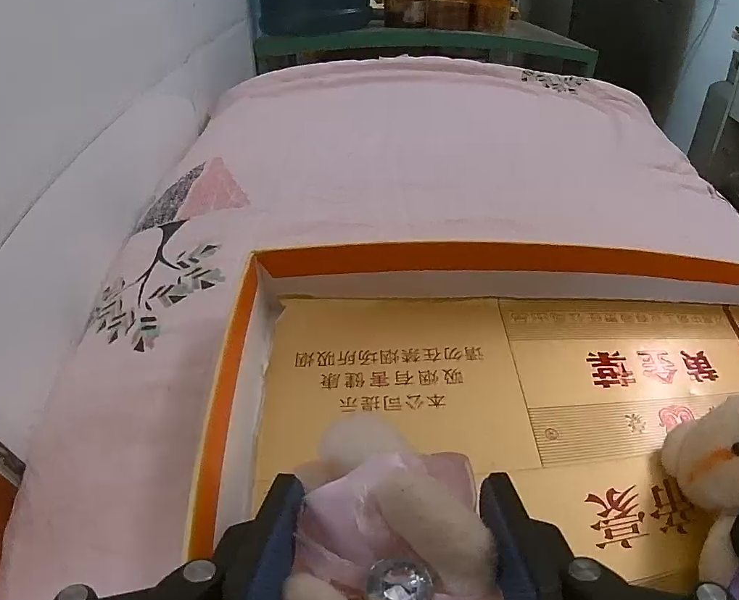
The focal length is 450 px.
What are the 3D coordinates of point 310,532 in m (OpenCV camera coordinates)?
(-0.015, 0.057, 0.099)

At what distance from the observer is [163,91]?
0.379m

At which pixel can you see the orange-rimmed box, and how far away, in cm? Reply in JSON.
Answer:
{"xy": [510, 259], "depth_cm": 19.0}

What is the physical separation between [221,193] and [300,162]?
65 millimetres

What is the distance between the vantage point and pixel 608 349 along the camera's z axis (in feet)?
0.593

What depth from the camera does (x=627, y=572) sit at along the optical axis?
108mm

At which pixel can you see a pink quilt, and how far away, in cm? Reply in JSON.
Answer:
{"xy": [437, 153], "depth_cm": 33.3}

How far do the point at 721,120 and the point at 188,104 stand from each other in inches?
61.91

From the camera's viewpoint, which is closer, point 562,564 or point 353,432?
point 562,564

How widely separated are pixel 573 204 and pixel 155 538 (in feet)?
1.004

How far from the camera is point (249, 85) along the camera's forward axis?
49.8 centimetres

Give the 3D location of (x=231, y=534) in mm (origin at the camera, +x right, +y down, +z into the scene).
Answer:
(-31, 51, 85)

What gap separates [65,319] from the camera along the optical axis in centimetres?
21.5

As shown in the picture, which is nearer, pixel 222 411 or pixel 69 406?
pixel 222 411

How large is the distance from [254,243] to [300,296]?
70 millimetres

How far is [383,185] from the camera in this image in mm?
296

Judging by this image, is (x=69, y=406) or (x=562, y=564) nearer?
(x=562, y=564)

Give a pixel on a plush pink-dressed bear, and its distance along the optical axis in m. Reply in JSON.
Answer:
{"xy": [401, 538], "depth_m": 0.091}

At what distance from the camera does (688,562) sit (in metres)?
0.105

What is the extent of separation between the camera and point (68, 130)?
22.1cm
